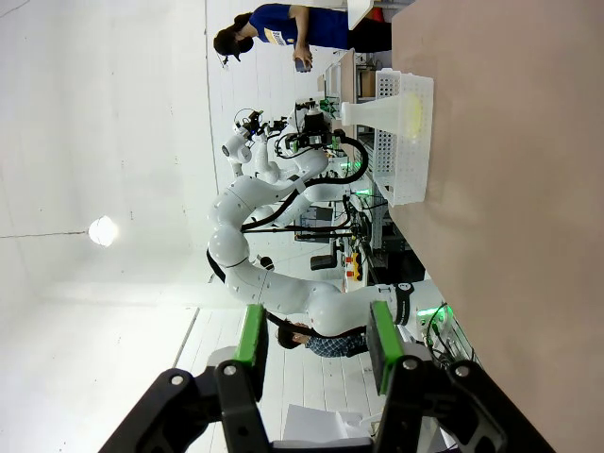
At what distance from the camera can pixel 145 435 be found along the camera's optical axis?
7.5 centimetres

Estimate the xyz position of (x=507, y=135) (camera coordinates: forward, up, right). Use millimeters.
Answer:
(386, 130, 270)

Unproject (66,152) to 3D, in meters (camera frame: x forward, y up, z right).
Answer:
(3.693, 1.079, -3.152)

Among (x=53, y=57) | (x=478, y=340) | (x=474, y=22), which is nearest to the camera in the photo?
(x=474, y=22)

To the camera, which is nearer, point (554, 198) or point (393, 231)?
point (554, 198)

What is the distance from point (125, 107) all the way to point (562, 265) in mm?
4458

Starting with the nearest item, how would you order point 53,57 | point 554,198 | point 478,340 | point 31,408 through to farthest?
1. point 554,198
2. point 478,340
3. point 31,408
4. point 53,57

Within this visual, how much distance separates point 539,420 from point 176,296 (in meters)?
3.780

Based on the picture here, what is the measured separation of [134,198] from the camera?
413.6 centimetres

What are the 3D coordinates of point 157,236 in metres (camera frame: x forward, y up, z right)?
(4.415, -0.039, -2.013)

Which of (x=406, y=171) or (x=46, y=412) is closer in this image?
(x=406, y=171)

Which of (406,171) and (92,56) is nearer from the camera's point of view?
(406,171)

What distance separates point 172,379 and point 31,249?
186.38 inches

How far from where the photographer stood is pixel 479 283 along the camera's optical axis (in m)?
0.484

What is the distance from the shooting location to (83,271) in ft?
12.851

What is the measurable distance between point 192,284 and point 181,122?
1959 mm

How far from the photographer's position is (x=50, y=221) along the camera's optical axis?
364.5 centimetres

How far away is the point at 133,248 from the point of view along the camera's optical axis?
4428 millimetres

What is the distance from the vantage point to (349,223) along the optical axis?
235.7 cm

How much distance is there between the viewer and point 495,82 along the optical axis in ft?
1.282

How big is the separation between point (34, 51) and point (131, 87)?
1.472 m

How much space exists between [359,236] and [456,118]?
1.766 meters

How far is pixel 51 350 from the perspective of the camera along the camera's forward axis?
2.620m
